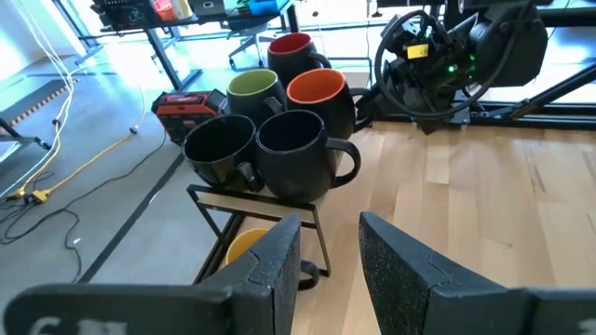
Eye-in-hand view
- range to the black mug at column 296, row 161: 13.8 inches.
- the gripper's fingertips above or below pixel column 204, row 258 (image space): Above.
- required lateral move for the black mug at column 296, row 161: Left.
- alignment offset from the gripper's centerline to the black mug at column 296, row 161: Left by 0.6 inches and down by 2.1 inches.
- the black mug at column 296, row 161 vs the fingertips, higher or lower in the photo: Higher.
